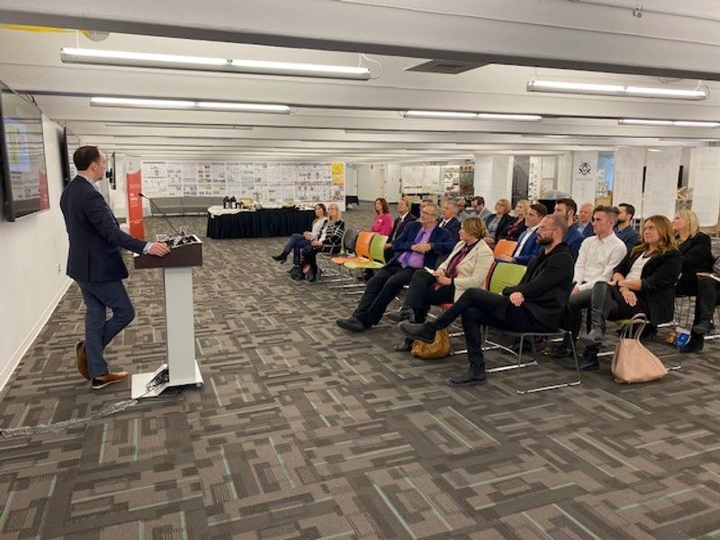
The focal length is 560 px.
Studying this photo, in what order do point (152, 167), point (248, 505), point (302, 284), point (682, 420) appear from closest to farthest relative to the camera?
point (248, 505) < point (682, 420) < point (302, 284) < point (152, 167)

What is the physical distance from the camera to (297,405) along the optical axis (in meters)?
3.76

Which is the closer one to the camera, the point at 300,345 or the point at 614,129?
the point at 300,345

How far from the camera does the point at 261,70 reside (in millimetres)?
4762

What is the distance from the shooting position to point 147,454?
308cm

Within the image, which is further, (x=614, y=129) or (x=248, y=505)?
(x=614, y=129)

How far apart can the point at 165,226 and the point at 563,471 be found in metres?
17.8

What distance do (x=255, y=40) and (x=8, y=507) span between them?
2851mm

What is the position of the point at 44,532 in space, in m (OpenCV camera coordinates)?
(-1.37, 1.14, 2.42)

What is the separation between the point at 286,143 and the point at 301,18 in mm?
10915

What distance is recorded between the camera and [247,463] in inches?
118

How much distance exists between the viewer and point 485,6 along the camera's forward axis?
3.82 m

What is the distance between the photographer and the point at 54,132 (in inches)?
316

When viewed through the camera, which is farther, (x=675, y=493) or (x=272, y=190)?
(x=272, y=190)

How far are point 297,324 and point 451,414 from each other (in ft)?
8.48

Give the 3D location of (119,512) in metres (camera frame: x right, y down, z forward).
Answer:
(-1.11, 1.12, 2.56)

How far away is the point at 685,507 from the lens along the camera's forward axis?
2.58m

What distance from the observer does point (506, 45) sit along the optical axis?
155 inches

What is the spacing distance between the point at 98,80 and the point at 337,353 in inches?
152

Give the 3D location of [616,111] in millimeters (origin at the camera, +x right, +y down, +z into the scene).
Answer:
(3906, -2415, 8445)

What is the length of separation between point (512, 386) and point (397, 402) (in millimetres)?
924

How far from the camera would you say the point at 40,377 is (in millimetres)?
4262

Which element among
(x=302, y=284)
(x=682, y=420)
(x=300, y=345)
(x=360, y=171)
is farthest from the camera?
(x=360, y=171)
